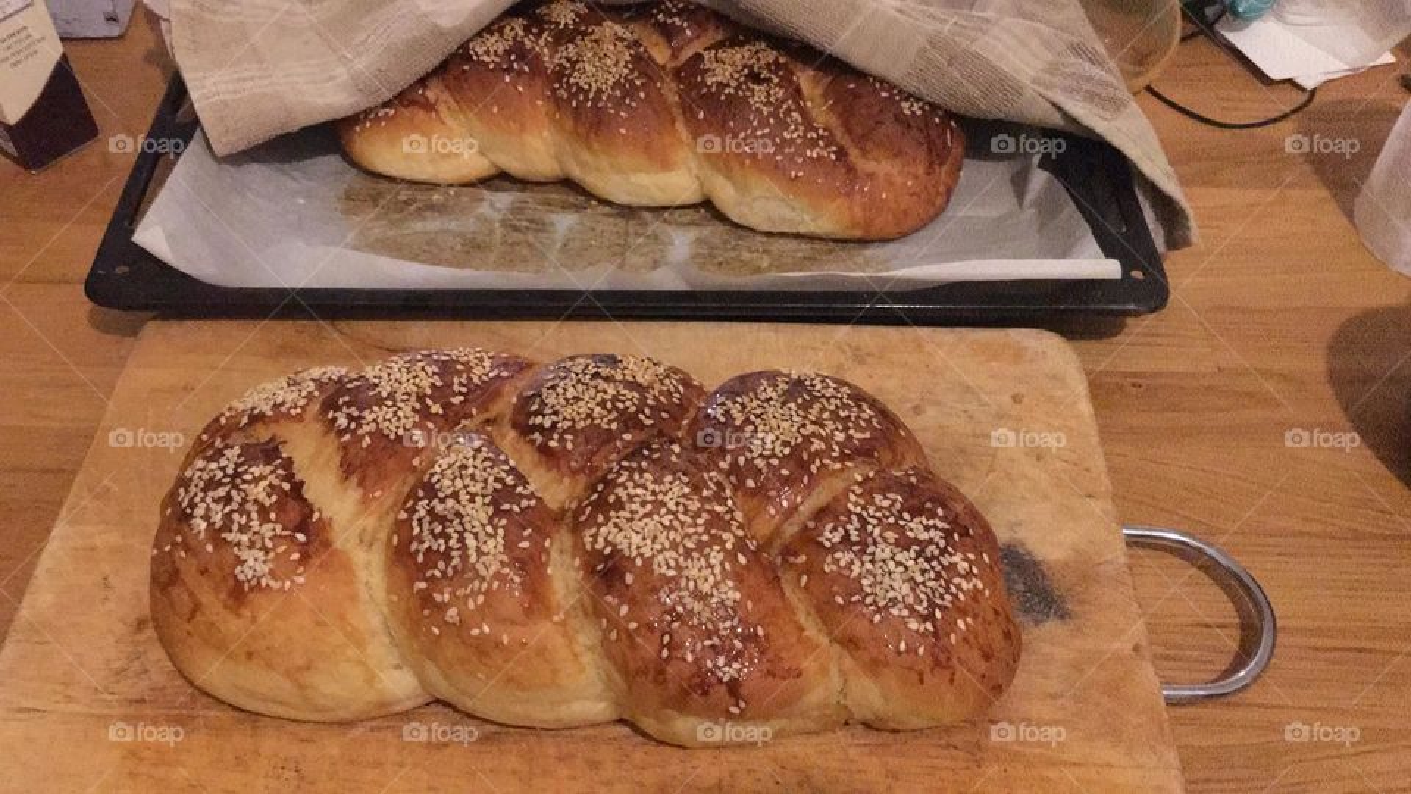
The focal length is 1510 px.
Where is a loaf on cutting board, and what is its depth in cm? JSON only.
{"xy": [581, 555], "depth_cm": 47.3}
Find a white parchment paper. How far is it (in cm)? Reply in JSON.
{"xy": [576, 231], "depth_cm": 64.7}
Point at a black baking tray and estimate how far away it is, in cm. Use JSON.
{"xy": [929, 303], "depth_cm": 58.8}
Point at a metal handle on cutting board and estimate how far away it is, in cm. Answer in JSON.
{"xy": [1238, 596], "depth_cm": 53.5}
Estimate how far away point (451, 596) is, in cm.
46.6
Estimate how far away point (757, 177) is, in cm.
62.9
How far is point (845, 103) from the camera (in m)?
0.638
